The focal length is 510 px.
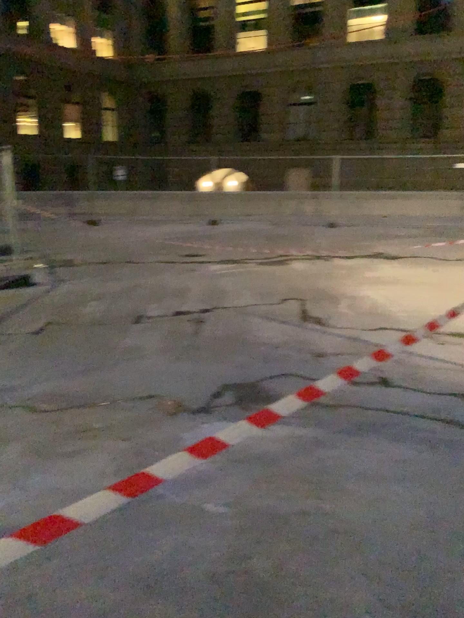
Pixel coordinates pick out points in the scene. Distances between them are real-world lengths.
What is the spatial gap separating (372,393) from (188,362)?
157cm

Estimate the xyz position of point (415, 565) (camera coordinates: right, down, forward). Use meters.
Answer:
(0.76, 1.08, 2.12)

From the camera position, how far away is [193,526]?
2.38m

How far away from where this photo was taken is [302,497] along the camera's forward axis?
2.58m

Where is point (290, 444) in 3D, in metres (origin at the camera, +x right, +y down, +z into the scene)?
(0.35, 0.85, 3.07)

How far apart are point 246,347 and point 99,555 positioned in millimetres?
2716

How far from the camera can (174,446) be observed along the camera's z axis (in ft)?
10.1

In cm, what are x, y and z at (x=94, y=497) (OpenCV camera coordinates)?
(-28, 40, 104)

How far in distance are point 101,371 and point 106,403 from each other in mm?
623

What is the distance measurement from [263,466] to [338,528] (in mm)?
608

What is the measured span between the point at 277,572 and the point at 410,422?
159 cm

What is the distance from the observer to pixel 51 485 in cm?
270

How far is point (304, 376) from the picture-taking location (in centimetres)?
415

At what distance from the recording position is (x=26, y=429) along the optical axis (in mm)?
3291

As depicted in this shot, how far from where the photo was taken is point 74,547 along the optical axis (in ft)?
7.44

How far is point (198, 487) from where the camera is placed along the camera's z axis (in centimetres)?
270

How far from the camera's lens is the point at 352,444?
3062mm

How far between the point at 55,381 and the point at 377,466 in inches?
99.6
